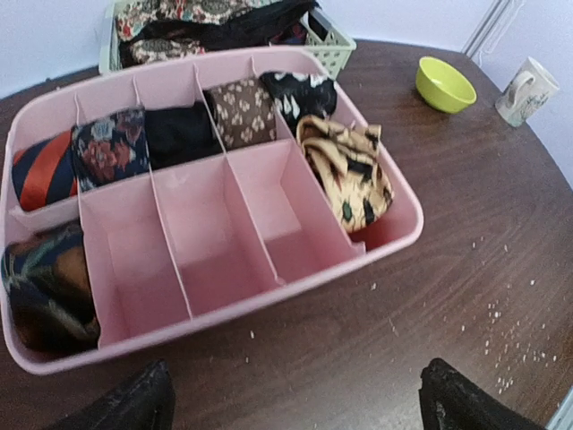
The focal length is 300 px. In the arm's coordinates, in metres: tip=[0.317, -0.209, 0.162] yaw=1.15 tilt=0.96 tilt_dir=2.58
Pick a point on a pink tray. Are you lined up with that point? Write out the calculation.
Pink tray: pixel (198, 244)
Going straight down, the gripper lands at: (260, 379)
Offset right in the picture: about -0.060 m
Offset up in the picture: about 0.109 m
Picture right, in the arm's axes = (cos(yaw), sin(yaw)) = (cos(1.15), sin(1.15)) = (0.408, 0.913)
Picture up, in the arm's axes = (-sin(yaw), cos(yaw)) = (-0.913, 0.408)
Move = offset right * picture right + offset up * picture up = -0.060 * (0.408, 0.913) + 0.109 * (-0.913, 0.408) = (-0.124, -0.010) m
Goal = tip + move = (0.317, -0.209) + (-0.124, -0.010) = (0.193, -0.219) m
Distance to move = sqrt((-0.124)^2 + (-0.010)^2) = 0.124 m
Lined up (within 0.02 m)? 0.124 >= 0.02, so no
